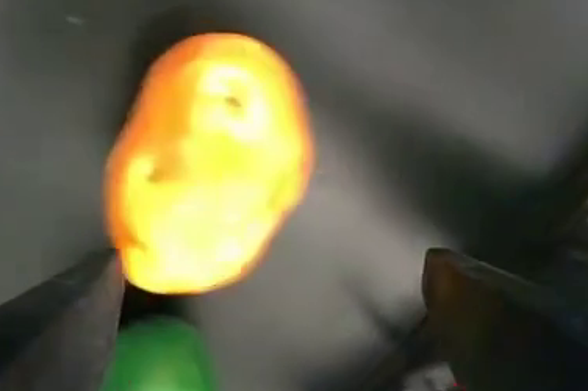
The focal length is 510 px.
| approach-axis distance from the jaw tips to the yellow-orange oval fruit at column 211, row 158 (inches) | 2.5 |
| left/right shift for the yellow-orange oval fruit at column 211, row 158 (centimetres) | left: 1.9 |
